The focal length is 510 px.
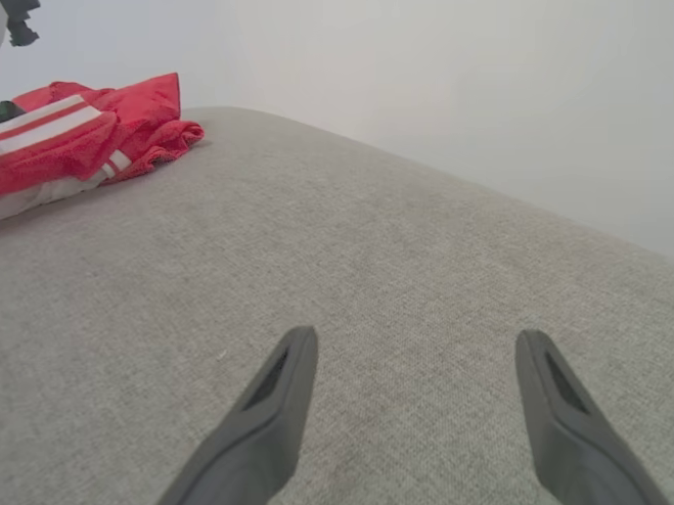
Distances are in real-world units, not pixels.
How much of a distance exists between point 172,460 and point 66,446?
3.6 centimetres

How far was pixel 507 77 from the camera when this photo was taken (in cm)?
47.5

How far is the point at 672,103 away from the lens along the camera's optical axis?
1.189ft

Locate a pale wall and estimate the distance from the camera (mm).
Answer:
[575,41], 408 mm

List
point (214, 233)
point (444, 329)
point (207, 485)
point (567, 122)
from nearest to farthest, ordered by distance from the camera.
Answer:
point (207, 485) < point (444, 329) < point (214, 233) < point (567, 122)

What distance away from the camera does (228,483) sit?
75mm

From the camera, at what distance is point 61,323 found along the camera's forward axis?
217 mm

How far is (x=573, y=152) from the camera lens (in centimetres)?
44.9

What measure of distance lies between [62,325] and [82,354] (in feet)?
0.075

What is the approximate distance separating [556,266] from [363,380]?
107 millimetres

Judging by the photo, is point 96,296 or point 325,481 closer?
point 325,481

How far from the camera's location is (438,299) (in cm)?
20.4

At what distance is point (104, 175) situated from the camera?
0.323m

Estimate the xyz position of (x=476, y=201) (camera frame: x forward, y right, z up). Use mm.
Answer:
(273, 77, 28)

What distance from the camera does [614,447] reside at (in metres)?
0.069

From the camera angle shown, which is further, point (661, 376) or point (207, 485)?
point (661, 376)

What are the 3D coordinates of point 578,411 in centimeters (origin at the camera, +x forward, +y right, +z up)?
(7.7, 3.9, -2.6)

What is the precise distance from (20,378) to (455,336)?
0.157 metres
